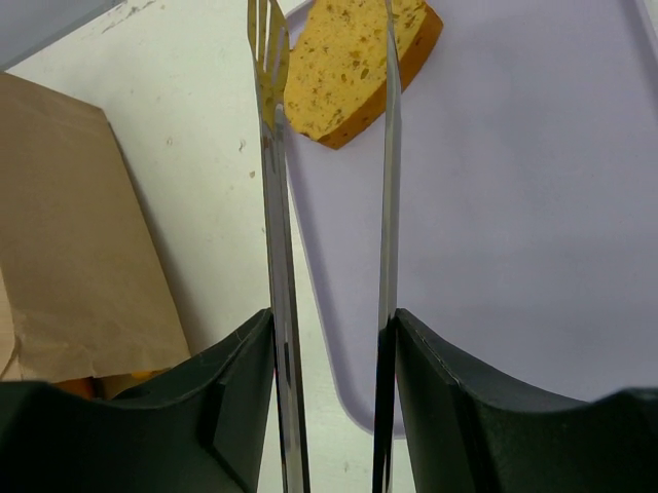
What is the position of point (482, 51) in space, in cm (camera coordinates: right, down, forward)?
(9.2, -12.8, 25.5)

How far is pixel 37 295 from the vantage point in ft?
0.808

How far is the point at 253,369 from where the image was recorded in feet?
0.347

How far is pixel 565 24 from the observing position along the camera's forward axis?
23.3 cm

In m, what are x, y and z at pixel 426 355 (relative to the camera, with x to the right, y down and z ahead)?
(0.022, 0.026, 0.100)

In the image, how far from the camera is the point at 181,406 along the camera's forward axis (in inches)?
2.43

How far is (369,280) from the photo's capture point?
27.8cm

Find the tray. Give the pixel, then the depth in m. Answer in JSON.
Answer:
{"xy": [535, 205], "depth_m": 0.236}

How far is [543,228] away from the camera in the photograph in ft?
0.757

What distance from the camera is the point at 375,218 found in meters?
0.279

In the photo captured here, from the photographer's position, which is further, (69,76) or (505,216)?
(69,76)

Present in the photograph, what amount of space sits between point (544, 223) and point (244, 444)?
20.5 cm

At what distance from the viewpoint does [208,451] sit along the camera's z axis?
0.069 m

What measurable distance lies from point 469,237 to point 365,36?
145 millimetres

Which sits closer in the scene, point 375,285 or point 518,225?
point 518,225

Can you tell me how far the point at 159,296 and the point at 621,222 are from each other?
12.56 inches

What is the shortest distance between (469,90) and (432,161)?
0.165 feet

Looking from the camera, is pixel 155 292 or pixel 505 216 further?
pixel 155 292
